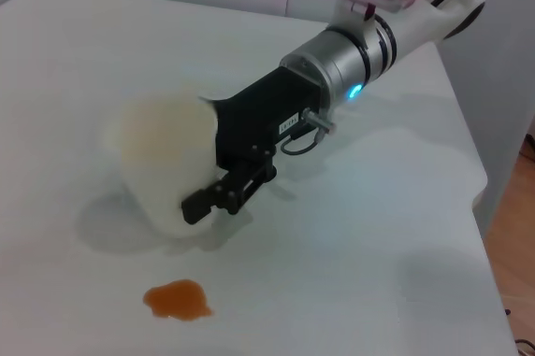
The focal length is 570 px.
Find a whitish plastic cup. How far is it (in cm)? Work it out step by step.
Pixel: (167, 132)
Opposite edges: (166, 95), (166, 234)
Size in pixels = 234 − 95 = 139 px
Actual size ≈ 9.8 cm
Distance from the camera = focal length × actual size ÷ size in pixels = 570 × 9.8 ÷ 139 = 40.2 cm
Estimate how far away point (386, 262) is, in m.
0.411
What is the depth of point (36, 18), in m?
0.750
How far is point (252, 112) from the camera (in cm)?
38.5
